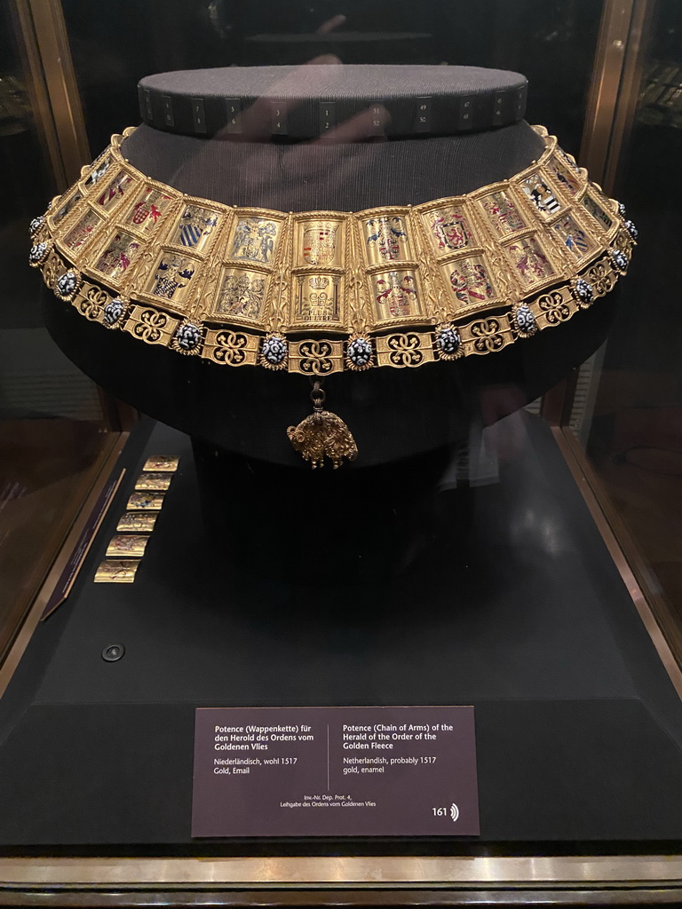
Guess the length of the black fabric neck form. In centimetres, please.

23.6 cm

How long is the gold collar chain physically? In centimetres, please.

35.8 cm

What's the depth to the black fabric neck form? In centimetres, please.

53.5 cm

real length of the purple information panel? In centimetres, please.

18.7 cm

